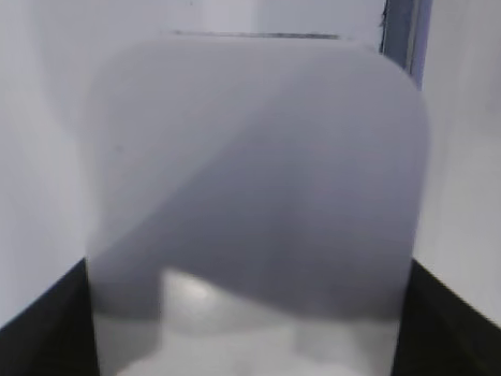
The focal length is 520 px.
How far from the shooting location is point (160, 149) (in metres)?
0.093

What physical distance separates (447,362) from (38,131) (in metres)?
0.224

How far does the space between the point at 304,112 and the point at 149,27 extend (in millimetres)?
167

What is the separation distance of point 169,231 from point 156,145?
0.054ft

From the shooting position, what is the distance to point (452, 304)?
0.094 metres

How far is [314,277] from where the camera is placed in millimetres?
100

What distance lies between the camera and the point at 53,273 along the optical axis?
0.274 metres

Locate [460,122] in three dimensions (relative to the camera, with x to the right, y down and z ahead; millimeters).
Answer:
(94, -30, 236)

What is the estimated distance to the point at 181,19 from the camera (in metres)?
0.234

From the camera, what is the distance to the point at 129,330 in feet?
0.344

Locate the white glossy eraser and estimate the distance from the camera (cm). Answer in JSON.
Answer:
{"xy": [257, 206], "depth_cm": 9.6}

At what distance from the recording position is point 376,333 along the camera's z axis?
105mm

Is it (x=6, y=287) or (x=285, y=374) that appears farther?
(x=6, y=287)

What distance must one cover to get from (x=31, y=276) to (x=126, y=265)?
0.200 meters

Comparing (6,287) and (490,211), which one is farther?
(6,287)

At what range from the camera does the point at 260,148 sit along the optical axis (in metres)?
0.092

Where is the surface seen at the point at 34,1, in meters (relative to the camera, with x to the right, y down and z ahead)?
(-0.099, -0.085, 0.240)
